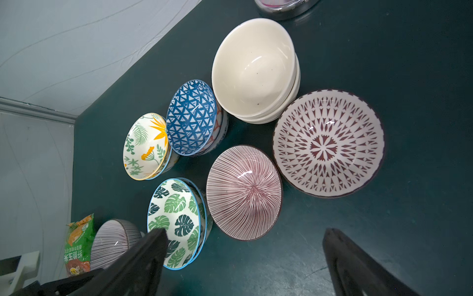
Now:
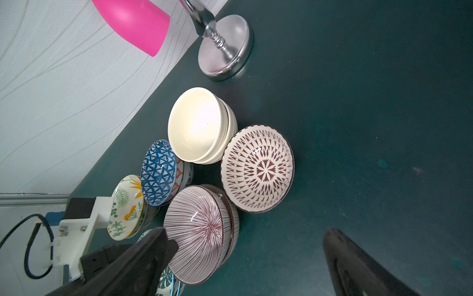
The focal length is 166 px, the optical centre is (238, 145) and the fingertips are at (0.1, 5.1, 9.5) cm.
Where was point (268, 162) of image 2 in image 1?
[329, 140]
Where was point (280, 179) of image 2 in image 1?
[343, 163]
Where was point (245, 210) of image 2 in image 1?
[298, 188]
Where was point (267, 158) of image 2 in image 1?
[328, 135]
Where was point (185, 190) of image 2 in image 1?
[236, 148]
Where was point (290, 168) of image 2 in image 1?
[370, 156]
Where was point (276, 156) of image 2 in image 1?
[342, 134]
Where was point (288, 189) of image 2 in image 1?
[368, 181]
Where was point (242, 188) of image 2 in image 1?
[292, 161]
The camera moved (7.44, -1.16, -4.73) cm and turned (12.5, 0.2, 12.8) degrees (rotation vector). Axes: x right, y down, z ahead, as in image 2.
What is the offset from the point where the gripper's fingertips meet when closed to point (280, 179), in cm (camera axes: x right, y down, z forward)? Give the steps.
Same point in image 1: (343, 163)
Lens distortion: small
Corrected for the turn = (343, 163) rotated by (-12.5, -0.2, -12.8) degrees = (351, 176)
Disparity in x = 351 - 280 = 71 px
Pixels from centre = 351 - 238 = 113 px
Depth = (focal length × move right - pixels from centre × move ahead) / disparity = (166 × 7.44 - 113 × (-4.73)) / 71 = (1235.04 - (-534.49)) / 71 = 1769.53 / 71 = 24.9 cm
Right of the camera ≈ 6.3 cm
Down from the camera ≈ 4.7 cm
Offset = (right, down, depth) - fingertips = (6.3, 4.7, 24.9) - (0.1, 5.1, 9.5) = (6.2, -0.4, 15.4) cm
Is that point where the fingertips would close? no
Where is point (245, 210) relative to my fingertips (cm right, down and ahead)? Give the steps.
Same point in image 1: (298, 188)
Lens distortion: small
Corrected for the turn = (298, 188) rotated by (-12.5, -0.2, -12.8) degrees = (315, 213)
Disparity in x = 315 - 245 = 70 px
Pixels from centre = 315 - 238 = 77 px
Depth = (focal length × move right - pixels from centre × move ahead) / disparity = (166 × 7.44 - 77 × (-4.73)) / 70 = (1235.04 - (-364.21)) / 70 = 1599.25 / 70 = 22.8 cm
Right of the camera ≈ 1.0 cm
Down from the camera ≈ 8.3 cm
Offset = (right, down, depth) - fingertips = (1.0, 8.3, 22.8) - (0.1, 5.1, 9.5) = (0.9, 3.2, 13.3) cm
Is that point where the fingertips would close? no
